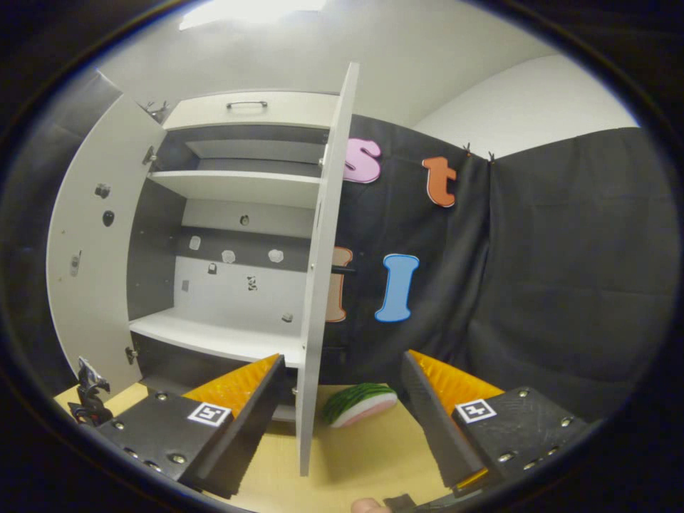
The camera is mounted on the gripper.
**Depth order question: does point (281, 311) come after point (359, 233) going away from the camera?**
No.

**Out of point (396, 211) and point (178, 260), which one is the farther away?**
point (396, 211)

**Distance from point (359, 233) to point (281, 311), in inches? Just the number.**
15.7

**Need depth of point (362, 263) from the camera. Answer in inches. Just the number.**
31.5

